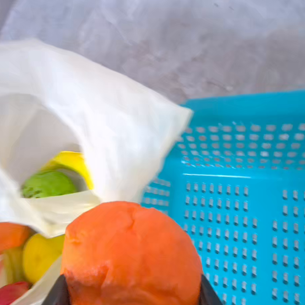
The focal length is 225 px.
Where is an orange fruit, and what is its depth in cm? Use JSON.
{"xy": [129, 239], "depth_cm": 8.2}
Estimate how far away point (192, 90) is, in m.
0.305
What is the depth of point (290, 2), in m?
0.283
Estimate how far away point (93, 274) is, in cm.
7.6
